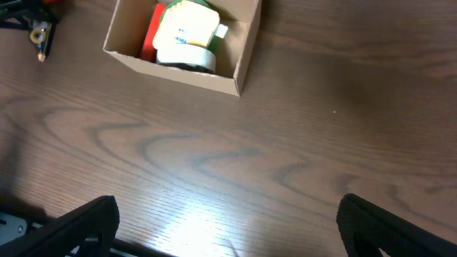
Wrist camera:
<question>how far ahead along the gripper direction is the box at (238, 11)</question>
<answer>352 millimetres</answer>
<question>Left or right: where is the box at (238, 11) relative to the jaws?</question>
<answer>right</answer>
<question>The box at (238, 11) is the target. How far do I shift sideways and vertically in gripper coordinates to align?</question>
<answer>18 millimetres to the right, 87 millimetres up</answer>
